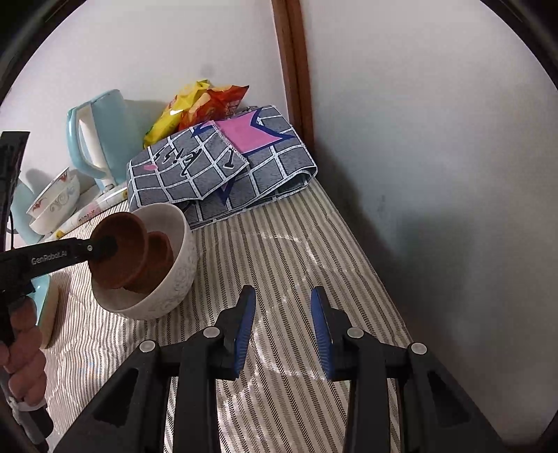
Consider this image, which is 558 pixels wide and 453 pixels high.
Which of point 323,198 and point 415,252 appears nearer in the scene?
point 323,198

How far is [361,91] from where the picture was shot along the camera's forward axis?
261 millimetres

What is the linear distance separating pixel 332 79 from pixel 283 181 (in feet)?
0.863

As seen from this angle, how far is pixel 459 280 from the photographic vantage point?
196mm

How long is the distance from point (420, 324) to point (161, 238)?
1.334 ft

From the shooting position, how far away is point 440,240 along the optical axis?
22.2cm

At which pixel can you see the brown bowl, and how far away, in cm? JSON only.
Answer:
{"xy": [119, 251], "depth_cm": 16.5}

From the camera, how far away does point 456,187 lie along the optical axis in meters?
0.172

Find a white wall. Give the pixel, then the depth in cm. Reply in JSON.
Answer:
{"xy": [436, 174], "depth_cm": 19.6}

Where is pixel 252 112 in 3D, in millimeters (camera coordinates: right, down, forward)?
(-49, -202, 303)

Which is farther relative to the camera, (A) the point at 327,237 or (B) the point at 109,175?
(B) the point at 109,175

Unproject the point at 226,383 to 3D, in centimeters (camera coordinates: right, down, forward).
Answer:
(-4.6, 11.9, 14.1)

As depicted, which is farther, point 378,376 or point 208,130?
point 208,130

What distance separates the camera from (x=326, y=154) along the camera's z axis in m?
0.493

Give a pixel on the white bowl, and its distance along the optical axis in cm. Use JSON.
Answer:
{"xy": [178, 275], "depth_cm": 15.2}

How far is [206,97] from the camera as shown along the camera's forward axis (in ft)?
0.931

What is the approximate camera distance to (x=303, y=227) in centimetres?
23.5

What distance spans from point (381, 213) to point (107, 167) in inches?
20.49

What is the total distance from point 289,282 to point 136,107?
1.729ft

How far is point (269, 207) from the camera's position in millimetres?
259
